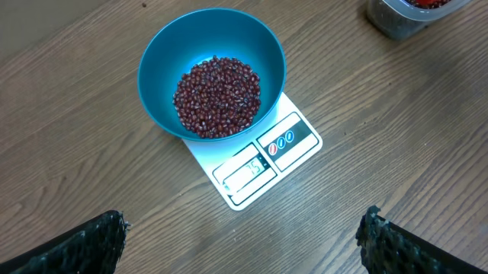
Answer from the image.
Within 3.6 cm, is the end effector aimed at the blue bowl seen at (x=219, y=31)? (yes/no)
no

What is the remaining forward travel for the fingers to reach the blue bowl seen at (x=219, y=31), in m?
0.284 m

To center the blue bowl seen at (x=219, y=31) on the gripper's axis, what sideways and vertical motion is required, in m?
left by 0.034 m and up by 0.055 m

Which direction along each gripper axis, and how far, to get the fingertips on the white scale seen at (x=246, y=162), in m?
right by 0.002 m, down by 0.102 m and forward by 0.211 m

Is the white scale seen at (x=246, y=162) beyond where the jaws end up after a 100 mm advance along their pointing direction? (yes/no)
yes

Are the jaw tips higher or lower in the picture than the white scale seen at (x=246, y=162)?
lower

